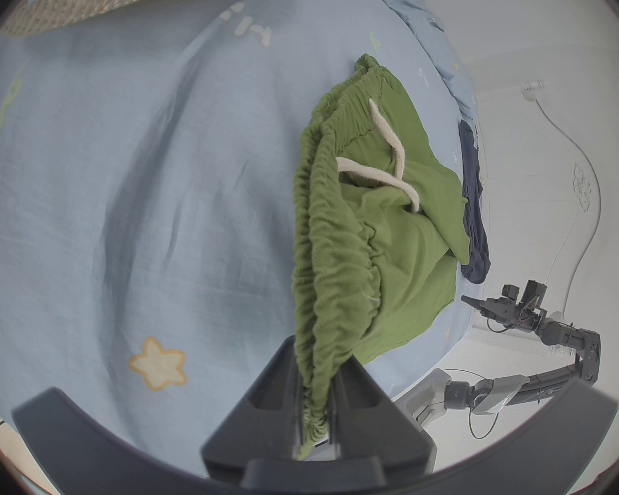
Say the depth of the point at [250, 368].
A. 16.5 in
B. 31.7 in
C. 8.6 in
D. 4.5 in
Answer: D
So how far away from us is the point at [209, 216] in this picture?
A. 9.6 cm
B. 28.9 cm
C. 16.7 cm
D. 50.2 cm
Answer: A
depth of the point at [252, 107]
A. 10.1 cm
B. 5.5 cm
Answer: A
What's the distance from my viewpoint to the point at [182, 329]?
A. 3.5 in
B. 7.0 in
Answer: A
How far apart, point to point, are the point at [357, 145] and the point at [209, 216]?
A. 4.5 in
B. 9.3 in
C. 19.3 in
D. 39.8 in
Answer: A
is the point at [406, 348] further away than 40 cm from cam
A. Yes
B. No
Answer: B
